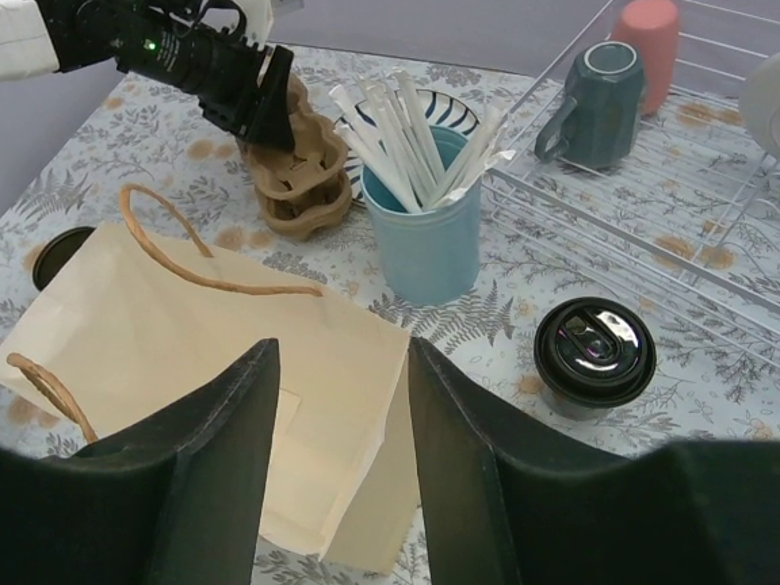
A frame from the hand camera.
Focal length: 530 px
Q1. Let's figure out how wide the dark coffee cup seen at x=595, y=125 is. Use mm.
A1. 86

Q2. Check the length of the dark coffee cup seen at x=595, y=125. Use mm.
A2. 128

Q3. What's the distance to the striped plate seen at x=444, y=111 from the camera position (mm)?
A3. 695

